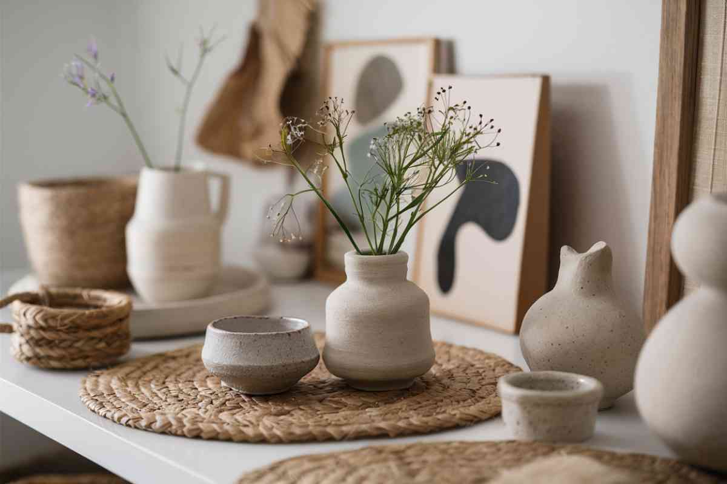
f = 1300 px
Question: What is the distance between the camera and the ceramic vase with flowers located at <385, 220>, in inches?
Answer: About 42.3 in.

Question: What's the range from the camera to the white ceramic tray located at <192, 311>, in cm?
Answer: I'd say 135.6 cm.

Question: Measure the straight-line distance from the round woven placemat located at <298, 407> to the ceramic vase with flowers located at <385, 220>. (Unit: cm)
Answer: The distance is about 17.0 cm.

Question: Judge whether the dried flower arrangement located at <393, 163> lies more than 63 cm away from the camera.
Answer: yes

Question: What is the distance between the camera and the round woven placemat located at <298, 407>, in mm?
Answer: The round woven placemat located at <298, 407> sits about 1071 mm away.

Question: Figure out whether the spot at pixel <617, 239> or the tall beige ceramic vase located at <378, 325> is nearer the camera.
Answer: The tall beige ceramic vase located at <378, 325> is in front.

